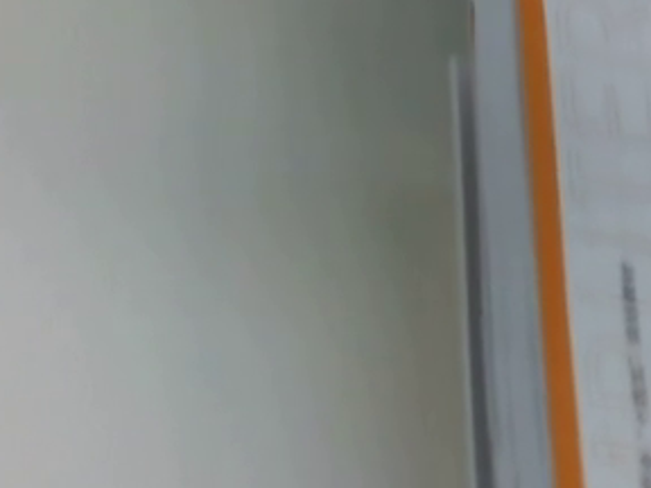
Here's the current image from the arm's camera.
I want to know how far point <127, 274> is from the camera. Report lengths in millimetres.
300 mm

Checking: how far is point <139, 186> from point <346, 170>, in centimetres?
5.7 cm

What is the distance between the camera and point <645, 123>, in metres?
0.272 m

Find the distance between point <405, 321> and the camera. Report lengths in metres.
0.333 m

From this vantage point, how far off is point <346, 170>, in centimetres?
34.1 cm

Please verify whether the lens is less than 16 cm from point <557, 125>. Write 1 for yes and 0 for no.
0

